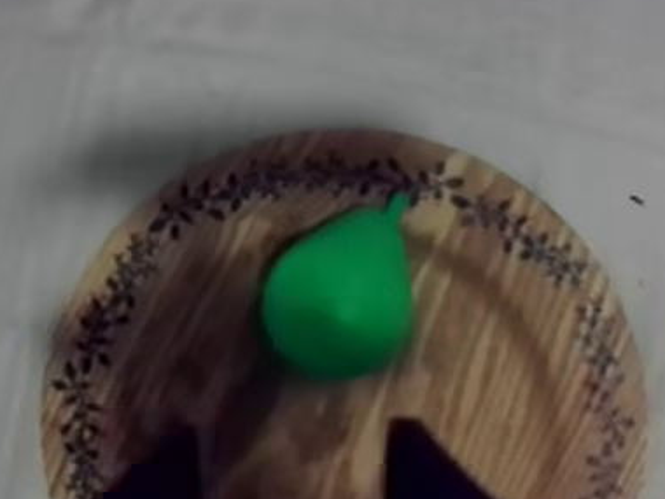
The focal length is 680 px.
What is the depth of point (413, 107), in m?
0.333
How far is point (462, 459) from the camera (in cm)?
32.5
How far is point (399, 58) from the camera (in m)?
0.334
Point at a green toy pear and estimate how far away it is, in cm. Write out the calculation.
Location: (336, 293)
Opposite edges: (331, 219), (339, 378)
Apparent size = sqrt((339 - 331)^2 + (378 - 219)^2) = 159 px
Actual size: about 6.9 cm
Depth = focal length * actual size / apparent size = 680 * 6.9 / 159 = 29.5 cm
